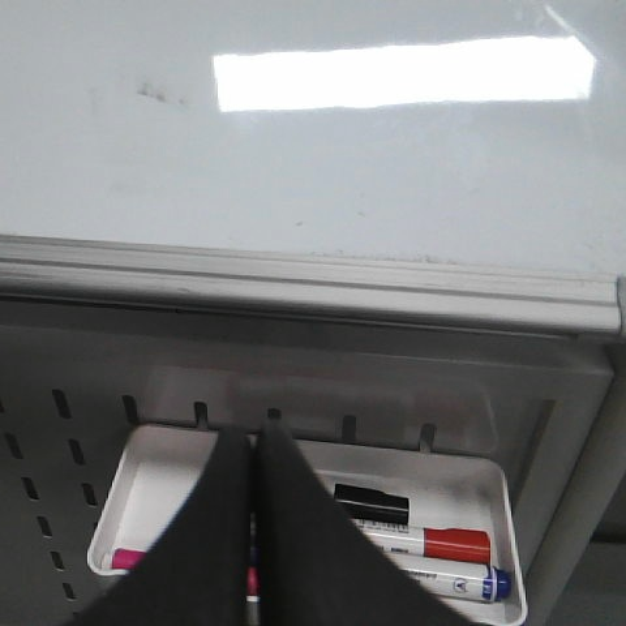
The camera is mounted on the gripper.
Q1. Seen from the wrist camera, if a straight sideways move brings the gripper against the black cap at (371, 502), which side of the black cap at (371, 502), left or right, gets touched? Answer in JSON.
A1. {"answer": "left"}

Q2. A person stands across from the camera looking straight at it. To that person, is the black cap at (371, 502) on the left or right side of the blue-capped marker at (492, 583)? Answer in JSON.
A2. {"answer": "right"}

